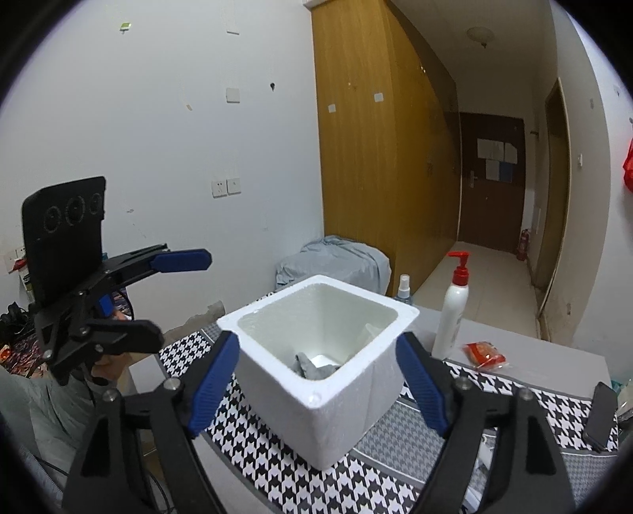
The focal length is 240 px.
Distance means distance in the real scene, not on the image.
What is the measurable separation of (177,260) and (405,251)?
1.640 m

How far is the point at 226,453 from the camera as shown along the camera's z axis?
24.2cm

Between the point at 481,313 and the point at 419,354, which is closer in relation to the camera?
the point at 419,354

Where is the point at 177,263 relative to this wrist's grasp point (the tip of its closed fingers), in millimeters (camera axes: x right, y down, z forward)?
(-123, -42, 58)

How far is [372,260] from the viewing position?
1.451m

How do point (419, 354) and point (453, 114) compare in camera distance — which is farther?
point (453, 114)

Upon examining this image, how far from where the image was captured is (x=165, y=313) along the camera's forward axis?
3.453 feet

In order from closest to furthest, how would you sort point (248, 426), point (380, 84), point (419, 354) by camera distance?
point (419, 354) → point (248, 426) → point (380, 84)

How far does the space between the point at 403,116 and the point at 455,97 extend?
232.0cm

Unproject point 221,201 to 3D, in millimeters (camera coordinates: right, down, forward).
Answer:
(-497, -355, 1164)

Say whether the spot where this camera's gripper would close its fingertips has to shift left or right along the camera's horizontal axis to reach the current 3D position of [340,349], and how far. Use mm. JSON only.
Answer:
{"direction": "right", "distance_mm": 36}

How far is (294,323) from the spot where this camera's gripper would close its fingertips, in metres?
0.222

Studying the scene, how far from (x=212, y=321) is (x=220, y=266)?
1.038 ft

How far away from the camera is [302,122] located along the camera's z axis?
4.624 ft

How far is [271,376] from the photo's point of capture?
0.190 metres

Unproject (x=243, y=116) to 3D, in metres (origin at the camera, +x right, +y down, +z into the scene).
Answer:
(-0.404, -0.845, 1.103)

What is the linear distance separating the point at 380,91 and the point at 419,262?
4.610 ft

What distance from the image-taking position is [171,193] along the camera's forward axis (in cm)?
95.2

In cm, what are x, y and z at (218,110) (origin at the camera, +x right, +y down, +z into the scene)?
(-51.1, -82.6, 98.6)

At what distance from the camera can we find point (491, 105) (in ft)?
7.174

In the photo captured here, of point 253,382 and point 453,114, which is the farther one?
point 453,114

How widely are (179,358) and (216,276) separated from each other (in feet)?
2.878

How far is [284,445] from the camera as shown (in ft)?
0.857

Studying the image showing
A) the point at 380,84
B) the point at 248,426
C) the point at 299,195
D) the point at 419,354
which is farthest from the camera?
the point at 299,195

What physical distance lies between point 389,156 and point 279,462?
1.473m

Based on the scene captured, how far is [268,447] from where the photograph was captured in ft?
0.844

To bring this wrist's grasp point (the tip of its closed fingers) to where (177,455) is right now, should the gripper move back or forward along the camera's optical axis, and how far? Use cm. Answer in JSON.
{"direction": "back", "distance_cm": 8.5}
